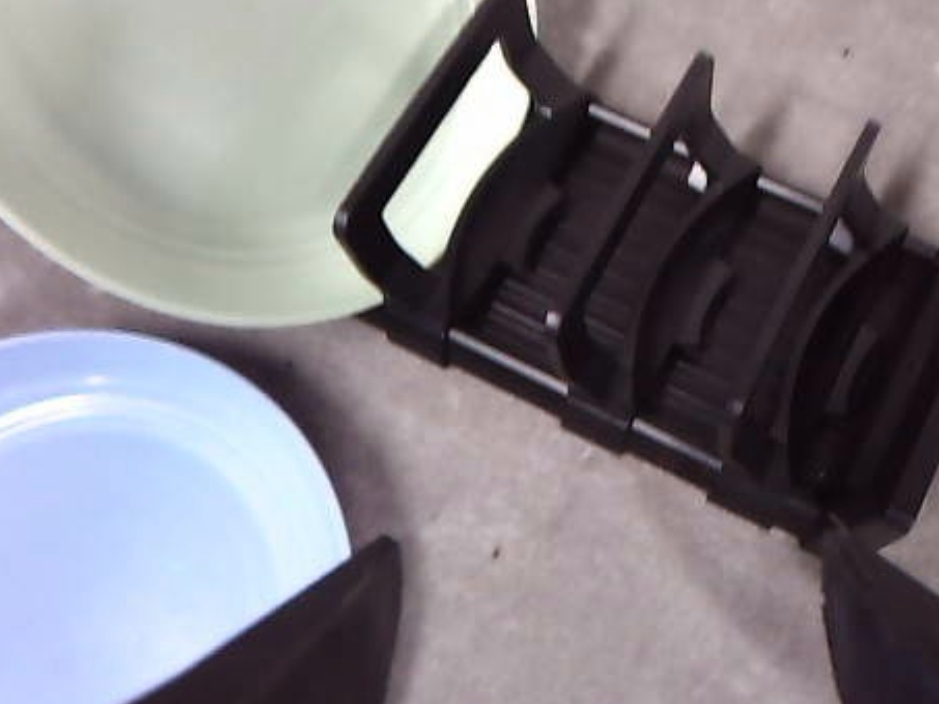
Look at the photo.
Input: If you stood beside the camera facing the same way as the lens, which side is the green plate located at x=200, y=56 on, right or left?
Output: Left
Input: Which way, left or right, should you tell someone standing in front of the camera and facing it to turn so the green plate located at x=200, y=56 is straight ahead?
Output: Right
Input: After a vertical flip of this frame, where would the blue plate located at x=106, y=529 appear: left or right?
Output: Left
